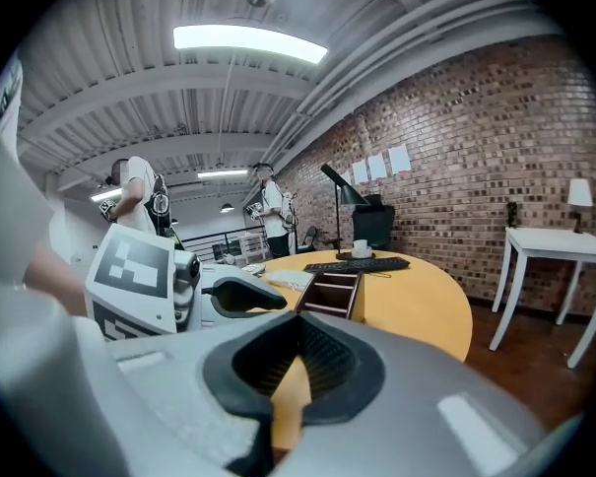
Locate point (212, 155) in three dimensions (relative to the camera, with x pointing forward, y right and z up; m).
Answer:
(3.206, -2.194, 2.123)

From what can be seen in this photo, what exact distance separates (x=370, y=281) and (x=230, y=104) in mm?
2948

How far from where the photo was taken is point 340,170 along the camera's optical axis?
2124 millimetres

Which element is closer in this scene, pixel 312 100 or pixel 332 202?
pixel 312 100

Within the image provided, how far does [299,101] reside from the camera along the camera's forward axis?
1.971m

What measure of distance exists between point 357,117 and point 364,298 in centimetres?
230.3

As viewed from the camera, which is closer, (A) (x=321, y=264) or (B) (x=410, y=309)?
(B) (x=410, y=309)

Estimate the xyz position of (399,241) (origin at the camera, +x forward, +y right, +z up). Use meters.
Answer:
(1.562, 1.199, -0.043)

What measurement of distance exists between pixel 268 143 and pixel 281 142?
1.314 ft

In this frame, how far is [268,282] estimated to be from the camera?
0.625m

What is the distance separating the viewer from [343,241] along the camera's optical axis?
7.859 ft

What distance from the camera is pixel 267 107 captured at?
6.725 feet

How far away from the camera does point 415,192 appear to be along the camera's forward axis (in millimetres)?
1292

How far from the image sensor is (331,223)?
2543 mm

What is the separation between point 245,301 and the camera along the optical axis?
18.8 cm

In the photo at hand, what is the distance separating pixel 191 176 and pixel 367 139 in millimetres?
4681

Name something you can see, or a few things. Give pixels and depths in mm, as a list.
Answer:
- organizer (330, 293): 289 mm

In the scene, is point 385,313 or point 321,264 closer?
point 385,313
